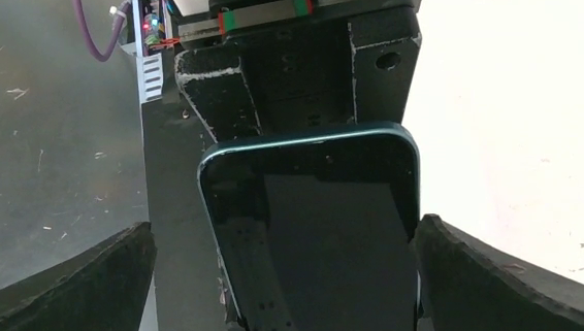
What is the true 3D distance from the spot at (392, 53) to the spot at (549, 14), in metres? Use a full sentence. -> Going straight from the spot at (392, 53) to the spot at (549, 14) covers 0.381 m.
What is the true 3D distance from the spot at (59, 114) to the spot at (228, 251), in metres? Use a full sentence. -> Going straight from the spot at (59, 114) to the spot at (228, 251) covers 0.430 m.
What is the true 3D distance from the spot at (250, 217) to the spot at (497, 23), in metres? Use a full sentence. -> Going straight from the spot at (250, 217) to the spot at (497, 23) covers 0.405 m.
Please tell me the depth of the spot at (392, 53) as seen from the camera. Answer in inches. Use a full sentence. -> Seen from the camera, the spot at (392, 53) lies at a depth of 5.9 in.
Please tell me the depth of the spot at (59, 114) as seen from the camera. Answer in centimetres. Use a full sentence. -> The spot at (59, 114) lies at roughly 49.9 cm from the camera.
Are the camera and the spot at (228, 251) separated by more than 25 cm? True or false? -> false
